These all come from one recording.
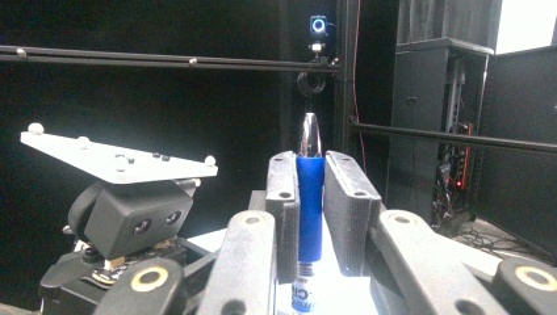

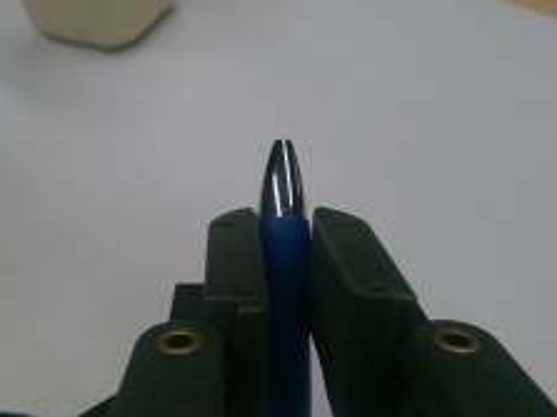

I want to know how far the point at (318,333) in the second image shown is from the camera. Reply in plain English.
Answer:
The point at (318,333) in the second image shown sits about 0.3 ft away.
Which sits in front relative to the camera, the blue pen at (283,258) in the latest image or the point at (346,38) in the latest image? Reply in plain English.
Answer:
That would be the blue pen at (283,258) in the latest image.
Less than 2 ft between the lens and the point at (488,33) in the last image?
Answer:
Yes
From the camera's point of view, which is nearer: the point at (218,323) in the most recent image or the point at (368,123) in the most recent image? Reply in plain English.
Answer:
The nearer one is the point at (218,323) in the most recent image.
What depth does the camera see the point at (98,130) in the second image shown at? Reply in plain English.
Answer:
The camera is 0.9 ft from the point at (98,130) in the second image shown.
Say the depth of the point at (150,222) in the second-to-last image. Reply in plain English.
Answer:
It's 0.5 ft away.
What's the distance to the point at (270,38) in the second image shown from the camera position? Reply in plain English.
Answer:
Approximately 1.1 ft.
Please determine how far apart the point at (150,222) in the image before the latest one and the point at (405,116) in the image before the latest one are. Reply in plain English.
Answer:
Roughly 5.1 ft.
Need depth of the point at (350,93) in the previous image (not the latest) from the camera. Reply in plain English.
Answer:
It's 4.7 ft away.
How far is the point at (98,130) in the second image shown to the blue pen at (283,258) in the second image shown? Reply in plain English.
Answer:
It comes to 0.7 ft.
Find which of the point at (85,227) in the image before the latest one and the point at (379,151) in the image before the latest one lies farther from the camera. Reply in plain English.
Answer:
The farther one is the point at (379,151) in the image before the latest one.
